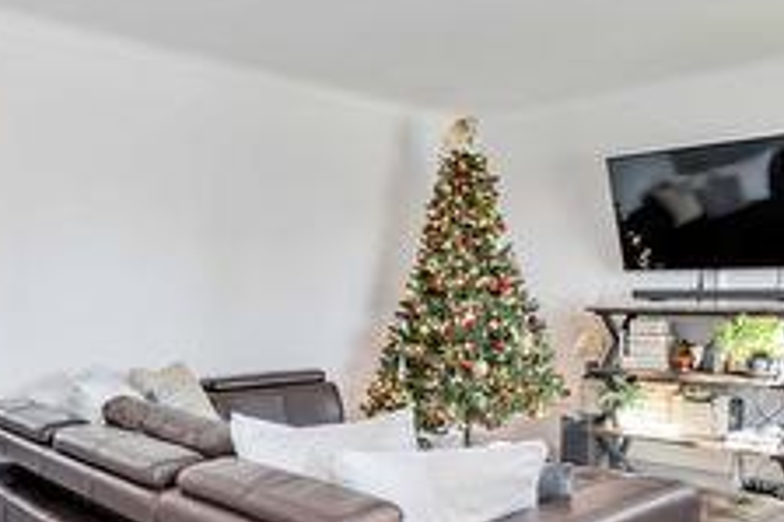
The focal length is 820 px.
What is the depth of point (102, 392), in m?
3.543
